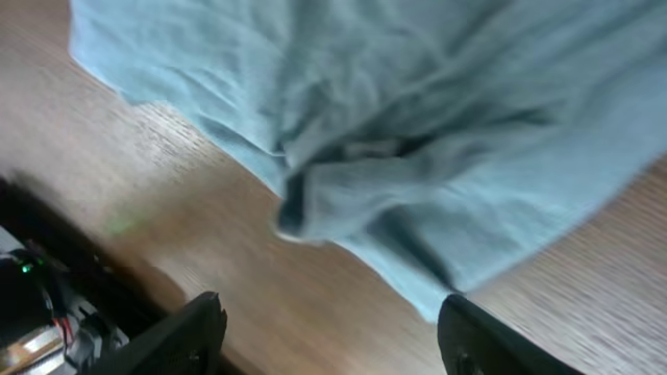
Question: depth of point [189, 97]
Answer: The depth is 6.4 in.

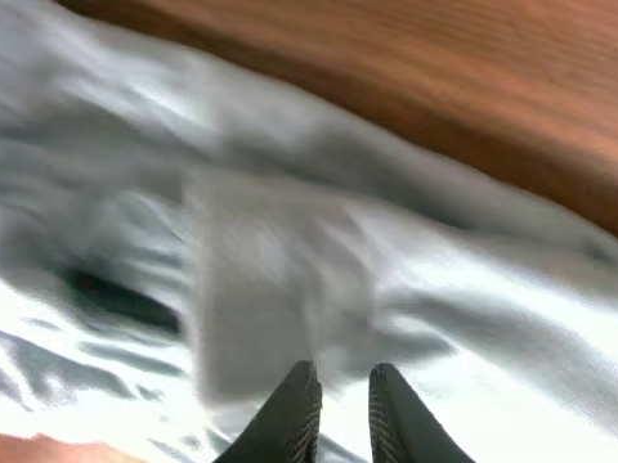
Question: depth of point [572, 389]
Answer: The depth is 4.3 in.

